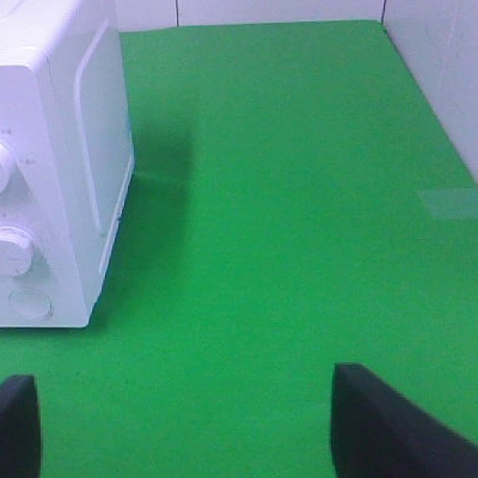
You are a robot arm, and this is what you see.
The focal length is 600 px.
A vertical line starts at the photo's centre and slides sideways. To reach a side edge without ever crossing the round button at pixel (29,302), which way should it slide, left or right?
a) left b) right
b
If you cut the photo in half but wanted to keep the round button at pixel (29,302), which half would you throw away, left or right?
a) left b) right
b
